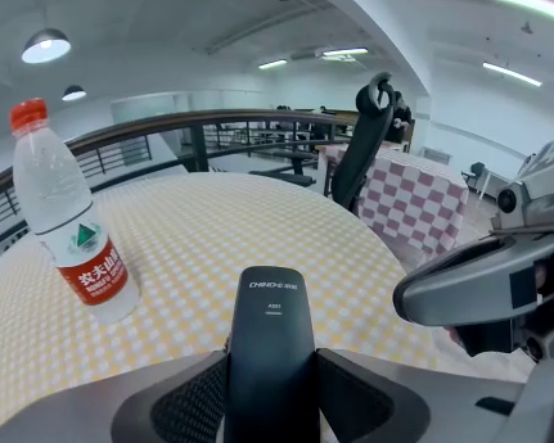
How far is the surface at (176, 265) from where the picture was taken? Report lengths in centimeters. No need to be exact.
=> Roughly 25 cm.
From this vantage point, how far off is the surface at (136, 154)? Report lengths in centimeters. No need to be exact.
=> Approximately 527 cm.
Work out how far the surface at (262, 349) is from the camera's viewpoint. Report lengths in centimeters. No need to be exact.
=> 9 cm, roughly.
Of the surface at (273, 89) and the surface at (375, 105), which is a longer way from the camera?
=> The surface at (273, 89) is further.
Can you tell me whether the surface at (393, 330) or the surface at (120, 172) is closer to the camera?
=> Should be the surface at (393, 330).
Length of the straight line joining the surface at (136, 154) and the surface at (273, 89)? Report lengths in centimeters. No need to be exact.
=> 478 cm
